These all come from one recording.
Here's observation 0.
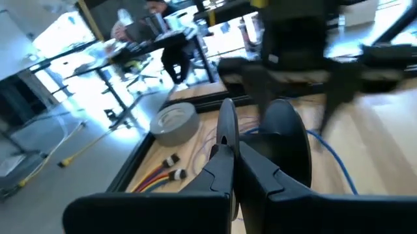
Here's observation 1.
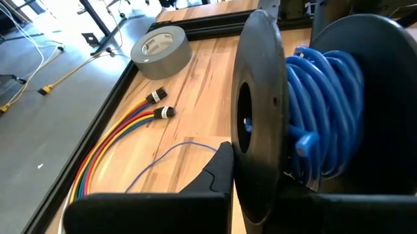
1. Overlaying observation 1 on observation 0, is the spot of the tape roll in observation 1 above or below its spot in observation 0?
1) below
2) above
2)
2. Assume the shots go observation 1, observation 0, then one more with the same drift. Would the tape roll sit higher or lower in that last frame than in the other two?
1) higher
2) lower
2)
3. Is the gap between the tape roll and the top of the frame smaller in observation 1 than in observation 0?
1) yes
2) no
1)
